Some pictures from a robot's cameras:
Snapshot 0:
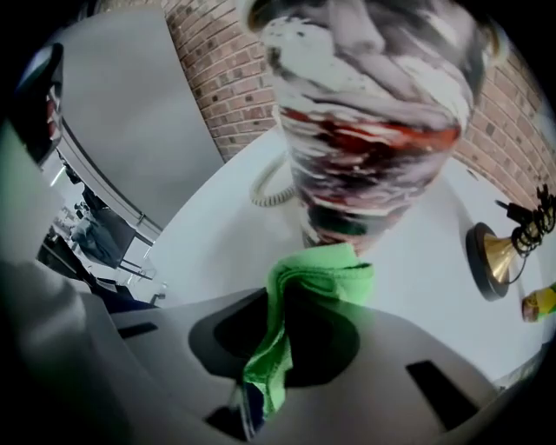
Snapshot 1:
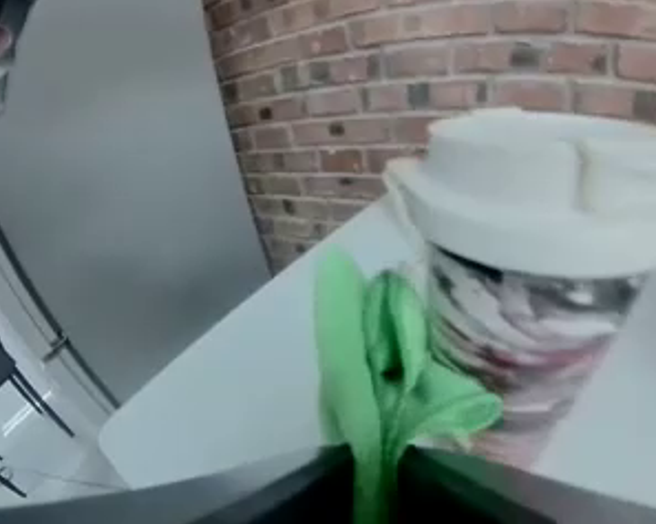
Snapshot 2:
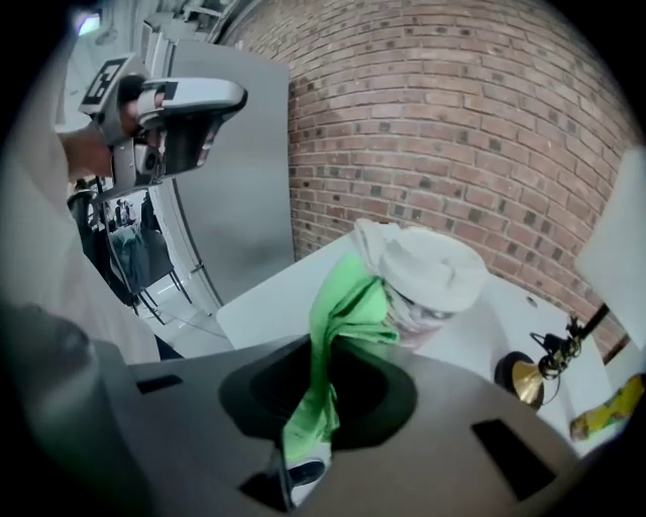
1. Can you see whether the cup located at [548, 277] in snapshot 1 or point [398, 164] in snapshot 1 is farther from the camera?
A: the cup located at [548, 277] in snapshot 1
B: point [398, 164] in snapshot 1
B
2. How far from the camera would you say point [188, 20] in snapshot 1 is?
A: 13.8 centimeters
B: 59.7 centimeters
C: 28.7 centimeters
B
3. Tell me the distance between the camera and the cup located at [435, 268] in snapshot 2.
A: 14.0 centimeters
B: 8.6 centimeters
B
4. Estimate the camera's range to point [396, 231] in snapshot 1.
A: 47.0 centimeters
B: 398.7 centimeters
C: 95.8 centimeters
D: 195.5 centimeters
A
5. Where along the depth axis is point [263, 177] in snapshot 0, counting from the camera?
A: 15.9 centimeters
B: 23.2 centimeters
B
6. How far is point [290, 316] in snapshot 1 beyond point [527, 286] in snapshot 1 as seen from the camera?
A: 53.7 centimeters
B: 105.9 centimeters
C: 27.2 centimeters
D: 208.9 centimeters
C
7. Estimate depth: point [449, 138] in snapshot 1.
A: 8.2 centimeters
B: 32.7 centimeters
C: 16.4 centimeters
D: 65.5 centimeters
A
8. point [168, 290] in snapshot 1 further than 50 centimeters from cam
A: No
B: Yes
B
